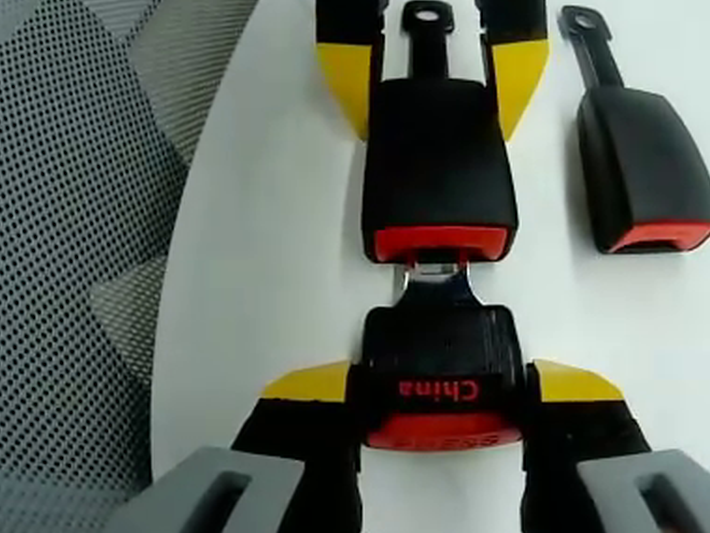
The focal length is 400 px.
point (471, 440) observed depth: 0.11 metres
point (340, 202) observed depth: 0.16 metres
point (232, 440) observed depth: 0.13 metres
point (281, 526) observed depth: 0.05 metres
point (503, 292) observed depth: 0.14 metres
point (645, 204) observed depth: 0.11 metres
